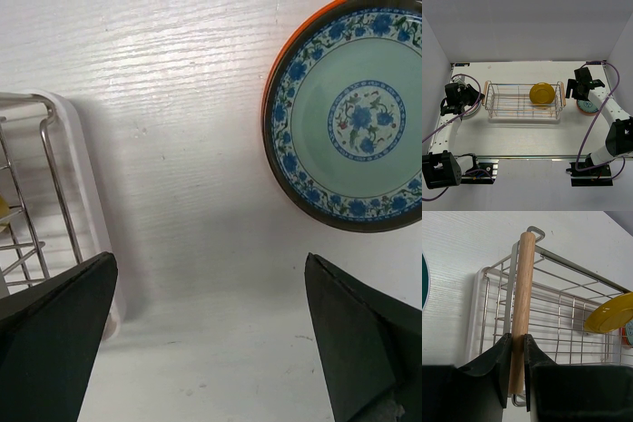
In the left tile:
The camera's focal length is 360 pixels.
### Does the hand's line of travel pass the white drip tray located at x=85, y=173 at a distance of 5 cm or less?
No.

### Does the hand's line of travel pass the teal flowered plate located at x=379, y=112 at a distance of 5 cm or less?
No.

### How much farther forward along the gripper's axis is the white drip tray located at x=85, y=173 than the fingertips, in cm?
Around 10.9 cm.

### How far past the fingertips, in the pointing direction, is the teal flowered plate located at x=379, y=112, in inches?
Around 5.2 in.

